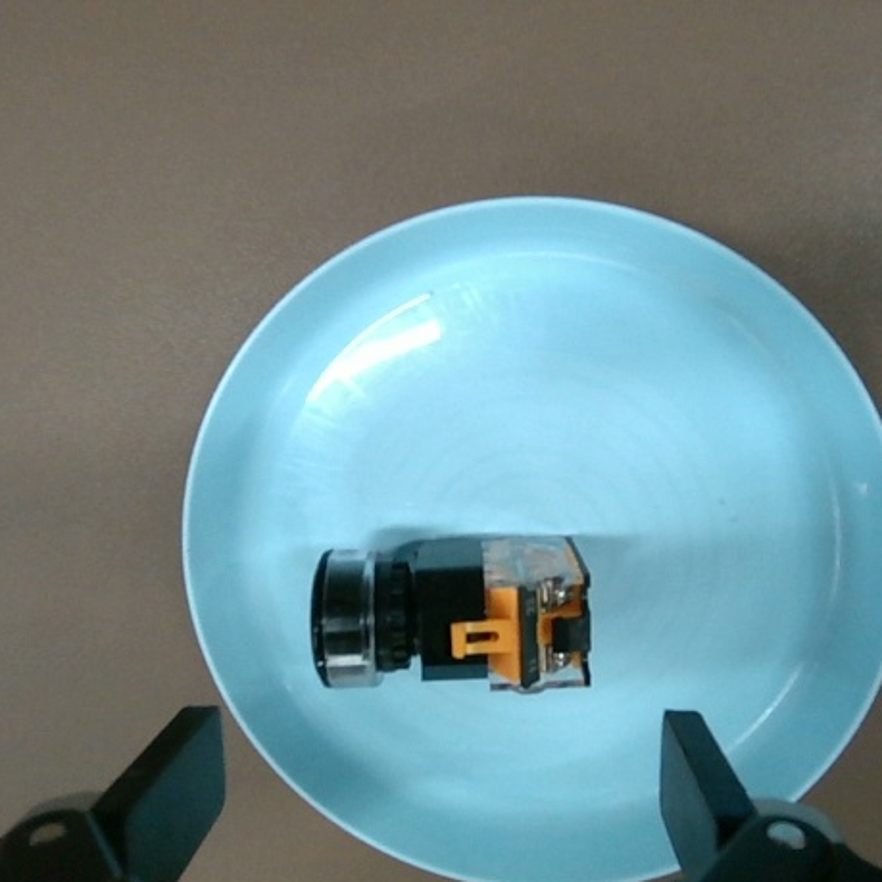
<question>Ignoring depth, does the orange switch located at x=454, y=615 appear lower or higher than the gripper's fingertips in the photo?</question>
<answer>higher</answer>
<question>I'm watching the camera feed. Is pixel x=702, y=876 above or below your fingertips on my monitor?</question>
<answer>below</answer>
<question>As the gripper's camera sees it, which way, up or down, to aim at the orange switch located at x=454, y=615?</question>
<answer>up</answer>
